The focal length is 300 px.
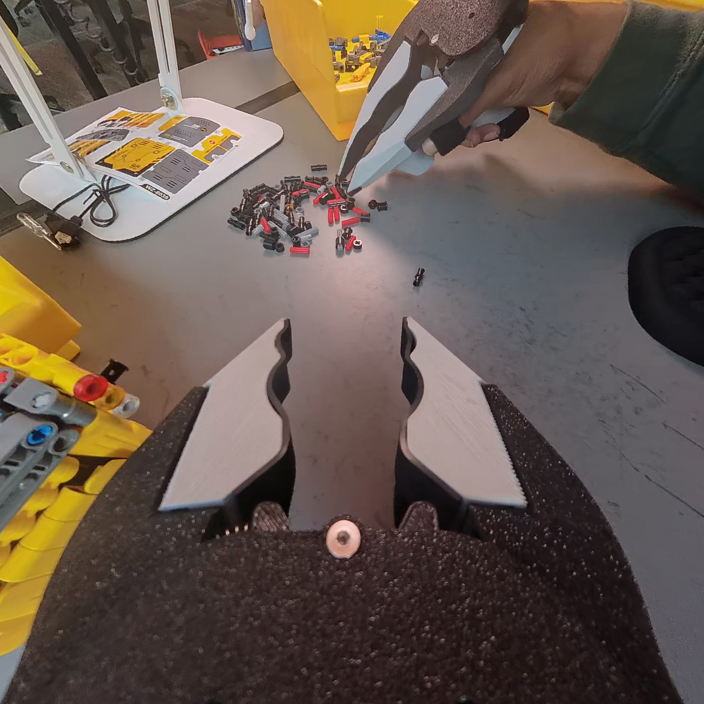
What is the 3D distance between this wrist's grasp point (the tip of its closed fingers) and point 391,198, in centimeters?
18.5

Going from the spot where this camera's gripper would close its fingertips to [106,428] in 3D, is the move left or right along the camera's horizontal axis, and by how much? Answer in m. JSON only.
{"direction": "left", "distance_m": 0.083}

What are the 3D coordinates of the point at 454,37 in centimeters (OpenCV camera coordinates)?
(6.7, -20.5, 19.3)

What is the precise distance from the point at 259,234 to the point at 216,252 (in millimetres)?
39

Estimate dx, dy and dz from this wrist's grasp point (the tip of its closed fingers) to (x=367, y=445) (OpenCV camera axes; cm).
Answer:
(0.9, 6.8, 1.6)

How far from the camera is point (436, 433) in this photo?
7.7 centimetres

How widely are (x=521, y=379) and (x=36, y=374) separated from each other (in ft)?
0.740

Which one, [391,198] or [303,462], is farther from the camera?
[391,198]

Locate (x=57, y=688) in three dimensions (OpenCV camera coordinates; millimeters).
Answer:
(-39, 45, 39)

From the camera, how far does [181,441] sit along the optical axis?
0.074m

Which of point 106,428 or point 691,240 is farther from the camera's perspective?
point 691,240

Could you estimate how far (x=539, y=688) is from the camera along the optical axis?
3.8 centimetres

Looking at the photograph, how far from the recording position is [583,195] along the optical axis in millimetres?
279

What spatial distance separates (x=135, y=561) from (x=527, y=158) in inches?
16.37

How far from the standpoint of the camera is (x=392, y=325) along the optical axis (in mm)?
209

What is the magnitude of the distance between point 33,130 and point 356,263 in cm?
42.1

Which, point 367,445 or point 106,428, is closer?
point 106,428

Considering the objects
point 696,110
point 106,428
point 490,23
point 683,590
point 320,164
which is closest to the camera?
point 106,428

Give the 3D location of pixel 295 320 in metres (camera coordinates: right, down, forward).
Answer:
(-0.040, -0.023, 0.211)

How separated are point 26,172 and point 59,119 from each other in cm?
11.0

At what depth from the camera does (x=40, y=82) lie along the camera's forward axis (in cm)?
189.9

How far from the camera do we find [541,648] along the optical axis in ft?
0.134

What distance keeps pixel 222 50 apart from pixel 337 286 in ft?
6.752

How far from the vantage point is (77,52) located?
125.6cm

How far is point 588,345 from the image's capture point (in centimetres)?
20.0

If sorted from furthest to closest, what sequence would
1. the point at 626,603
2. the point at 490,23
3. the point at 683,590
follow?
the point at 490,23
the point at 683,590
the point at 626,603

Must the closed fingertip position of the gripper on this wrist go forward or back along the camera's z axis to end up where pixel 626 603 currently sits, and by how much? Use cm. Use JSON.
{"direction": "back", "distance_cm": 10.5}
